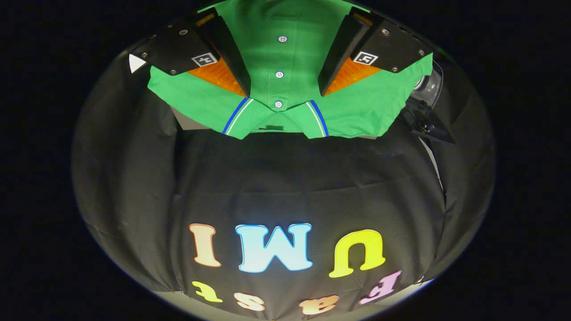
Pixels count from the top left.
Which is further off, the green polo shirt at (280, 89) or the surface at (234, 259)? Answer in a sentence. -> The surface at (234, 259) is further.
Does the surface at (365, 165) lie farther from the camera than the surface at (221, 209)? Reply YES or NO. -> YES
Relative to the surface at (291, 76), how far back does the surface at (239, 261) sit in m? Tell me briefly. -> Close to 0.322m.
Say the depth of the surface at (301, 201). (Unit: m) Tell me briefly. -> Close to 0.660m.
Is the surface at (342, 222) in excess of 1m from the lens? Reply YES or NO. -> NO
